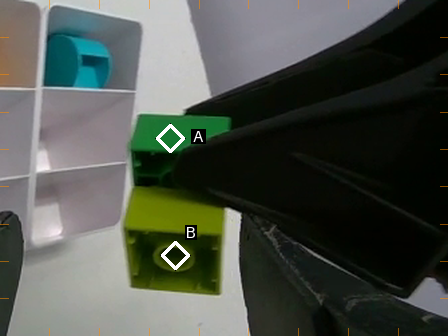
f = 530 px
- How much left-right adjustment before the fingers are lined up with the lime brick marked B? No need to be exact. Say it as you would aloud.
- right by fifteen millimetres
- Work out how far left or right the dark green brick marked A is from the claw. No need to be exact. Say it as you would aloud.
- right by twelve millimetres
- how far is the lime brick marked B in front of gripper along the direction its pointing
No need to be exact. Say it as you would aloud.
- seven millimetres
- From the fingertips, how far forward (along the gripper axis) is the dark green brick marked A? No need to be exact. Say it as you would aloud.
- thirty-three millimetres
